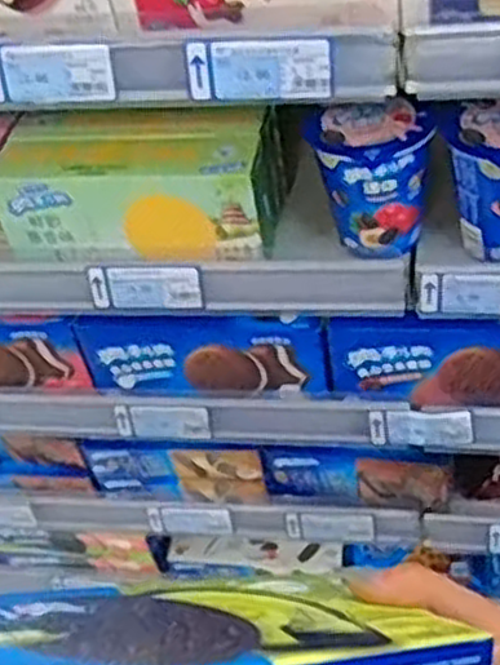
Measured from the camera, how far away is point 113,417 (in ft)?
2.965

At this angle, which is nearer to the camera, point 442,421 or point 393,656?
point 393,656

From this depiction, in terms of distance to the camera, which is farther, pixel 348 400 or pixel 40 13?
pixel 348 400

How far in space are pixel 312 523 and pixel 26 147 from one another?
496 millimetres

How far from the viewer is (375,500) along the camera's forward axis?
3.155 feet

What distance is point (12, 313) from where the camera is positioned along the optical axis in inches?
32.30

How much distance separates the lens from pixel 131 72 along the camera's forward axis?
0.609 metres

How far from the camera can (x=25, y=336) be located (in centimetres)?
86.4

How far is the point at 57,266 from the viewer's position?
770 mm

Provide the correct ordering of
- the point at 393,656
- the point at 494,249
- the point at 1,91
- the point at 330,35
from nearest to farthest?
1. the point at 393,656
2. the point at 330,35
3. the point at 1,91
4. the point at 494,249

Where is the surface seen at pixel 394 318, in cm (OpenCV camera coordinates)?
(11.9, -1.2, 75.4)

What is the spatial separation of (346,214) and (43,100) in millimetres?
237

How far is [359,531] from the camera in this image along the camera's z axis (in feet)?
3.241

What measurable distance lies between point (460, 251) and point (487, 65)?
17.8 centimetres

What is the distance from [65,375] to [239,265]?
248mm

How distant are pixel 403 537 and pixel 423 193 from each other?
1.397 ft

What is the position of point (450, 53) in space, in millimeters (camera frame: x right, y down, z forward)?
(125, -175, 571)

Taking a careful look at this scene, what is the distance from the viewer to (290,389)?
33.28 inches

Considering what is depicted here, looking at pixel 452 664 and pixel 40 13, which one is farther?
pixel 40 13

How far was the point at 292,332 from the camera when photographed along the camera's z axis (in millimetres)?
798

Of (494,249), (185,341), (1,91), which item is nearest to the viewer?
(1,91)

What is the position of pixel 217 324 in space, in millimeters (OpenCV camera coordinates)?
(-28, -7, 800)

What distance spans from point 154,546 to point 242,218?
550 millimetres
